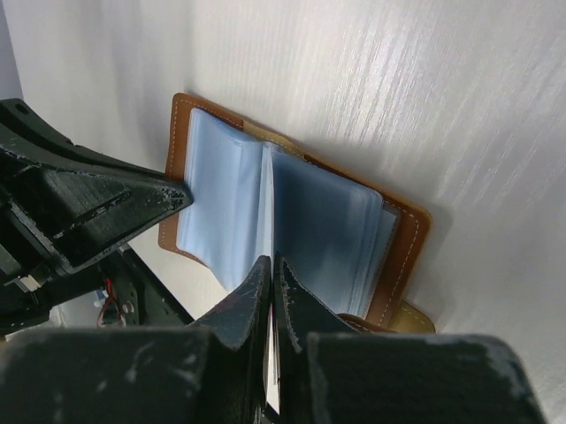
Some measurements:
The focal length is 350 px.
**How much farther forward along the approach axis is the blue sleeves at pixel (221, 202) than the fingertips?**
48 mm.

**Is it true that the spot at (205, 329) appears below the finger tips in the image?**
Yes.

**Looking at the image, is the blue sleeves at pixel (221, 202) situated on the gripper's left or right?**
Left.

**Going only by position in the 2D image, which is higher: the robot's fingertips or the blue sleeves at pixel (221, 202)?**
The blue sleeves at pixel (221, 202).

